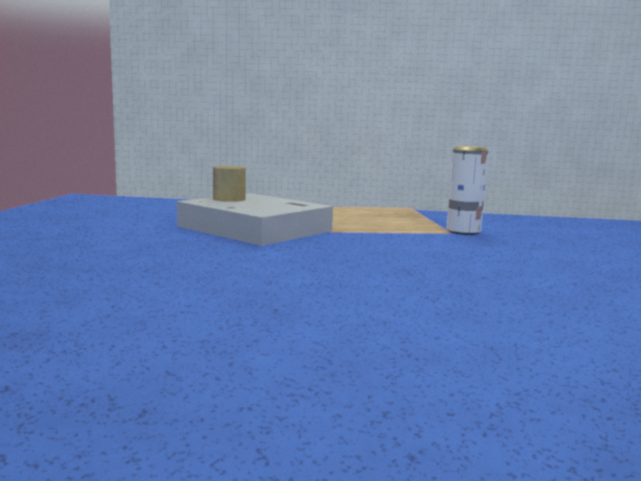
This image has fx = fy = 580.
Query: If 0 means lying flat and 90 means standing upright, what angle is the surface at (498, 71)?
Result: 90 degrees.
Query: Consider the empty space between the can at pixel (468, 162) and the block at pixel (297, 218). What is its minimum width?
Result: 7.2 in.
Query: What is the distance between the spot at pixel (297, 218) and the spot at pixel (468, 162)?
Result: 10.7 in.
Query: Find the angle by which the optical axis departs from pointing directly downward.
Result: 78 degrees.
